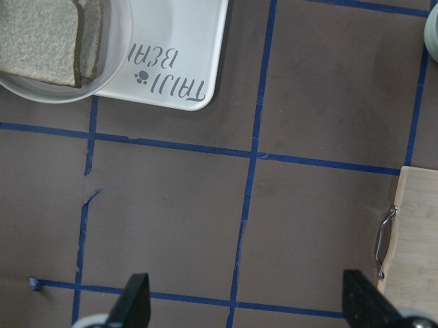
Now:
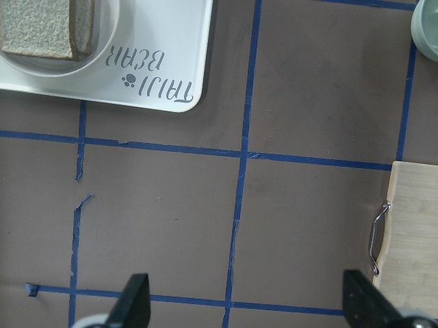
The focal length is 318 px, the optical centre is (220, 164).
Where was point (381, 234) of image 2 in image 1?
[387, 239]
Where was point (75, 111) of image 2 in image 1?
[86, 106]
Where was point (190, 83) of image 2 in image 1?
[203, 81]
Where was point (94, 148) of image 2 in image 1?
[104, 144]
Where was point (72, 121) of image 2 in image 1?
[83, 117]
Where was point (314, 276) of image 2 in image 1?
[319, 278]
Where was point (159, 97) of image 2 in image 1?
[171, 95]
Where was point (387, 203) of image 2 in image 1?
[395, 208]
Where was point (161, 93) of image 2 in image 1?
[174, 91]
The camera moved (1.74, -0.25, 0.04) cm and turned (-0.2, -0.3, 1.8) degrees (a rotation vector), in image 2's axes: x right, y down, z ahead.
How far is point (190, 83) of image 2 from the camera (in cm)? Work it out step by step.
Match in image 1: (203, 81)
Lens distortion: small
With the camera's turn undone = (203, 81) rotated by (0.2, 0.3, -1.8) degrees = (202, 80)
Parallax in x = 202 - 190 = 12 px
Pixels from centre = 202 - 220 = -18 px
Depth = (focal length * move right - pixels from centre * move ahead) / parallax = (318 * 1.74 - (-18) * 0.04) / 12 = (553.32 - (-0.72)) / 12 = 554.04 / 12 = 46.2 cm
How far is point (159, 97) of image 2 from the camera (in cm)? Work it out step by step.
Match in image 1: (171, 95)
Lens distortion: small
With the camera's turn undone = (171, 95) rotated by (0.2, 0.3, -1.8) degrees = (171, 95)
Parallax in x = 171 - 159 = 12 px
Pixels from centre = 171 - 220 = -49 px
Depth = (focal length * move right - pixels from centre * move ahead) / parallax = (318 * 1.74 - (-49) * 0.04) / 12 = (553.32 - (-1.96)) / 12 = 555.28 / 12 = 46.3 cm
